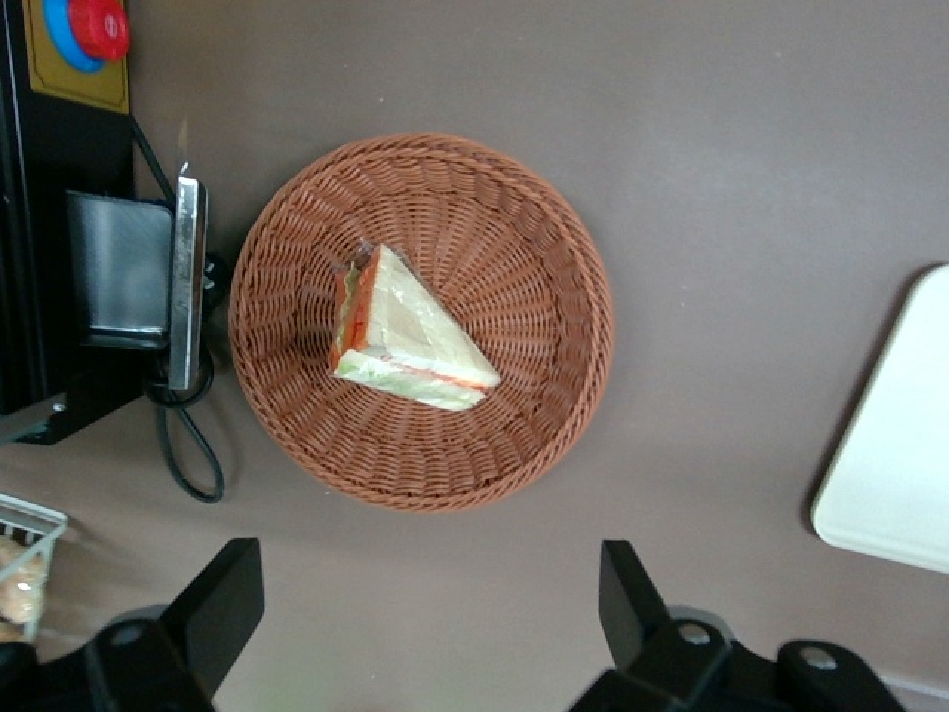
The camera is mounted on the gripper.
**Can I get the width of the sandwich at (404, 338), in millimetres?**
About 122 millimetres across.

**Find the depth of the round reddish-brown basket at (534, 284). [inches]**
I'd estimate 18.2 inches.

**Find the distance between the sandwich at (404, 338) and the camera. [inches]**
It's 15.1 inches away.

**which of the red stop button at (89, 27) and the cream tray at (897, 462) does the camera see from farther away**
the cream tray

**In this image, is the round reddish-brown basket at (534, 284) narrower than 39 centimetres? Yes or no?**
Yes

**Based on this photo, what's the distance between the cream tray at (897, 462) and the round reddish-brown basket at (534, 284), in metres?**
About 0.365 metres.

